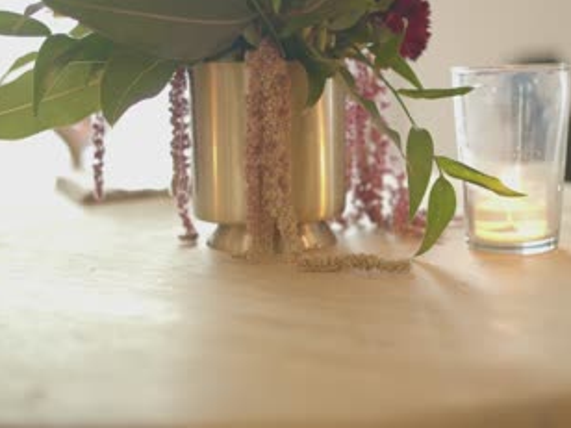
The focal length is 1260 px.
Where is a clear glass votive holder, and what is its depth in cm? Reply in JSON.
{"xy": [514, 152], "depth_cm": 85.9}
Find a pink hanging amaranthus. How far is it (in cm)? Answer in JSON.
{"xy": [180, 152], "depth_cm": 86.3}
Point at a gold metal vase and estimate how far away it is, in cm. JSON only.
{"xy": [230, 156], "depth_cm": 86.6}
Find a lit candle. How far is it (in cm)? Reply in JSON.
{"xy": [510, 214], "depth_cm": 87.2}
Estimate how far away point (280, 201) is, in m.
0.834
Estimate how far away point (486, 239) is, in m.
0.874
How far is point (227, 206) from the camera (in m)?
0.873
